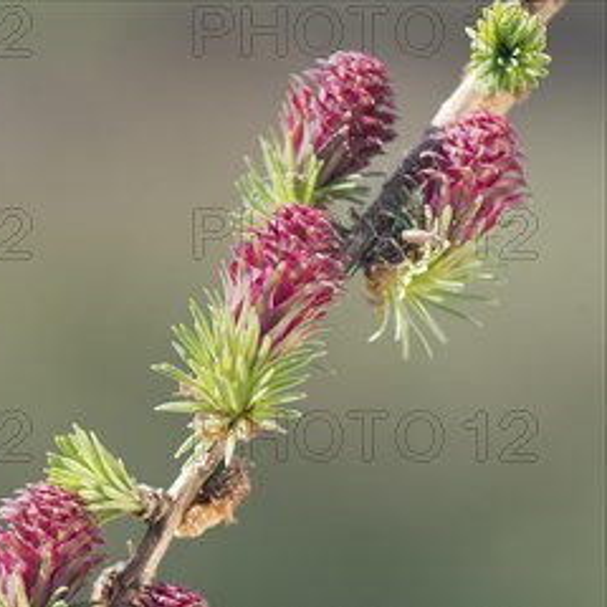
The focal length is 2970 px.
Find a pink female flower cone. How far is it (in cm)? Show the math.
Pixel: (289, 274)
Edges: (269, 337), (309, 208)
Span in pixels = sqrt((309 - 269)^2 + (337 - 208)^2) = 135 px
Physical span: about 1.2 cm
Depth = focal length * physical span / span in pixels = 2970 * 1.2 / 135 = 26.4 cm
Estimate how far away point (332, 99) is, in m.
0.27
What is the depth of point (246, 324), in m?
0.26
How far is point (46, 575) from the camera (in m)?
0.26
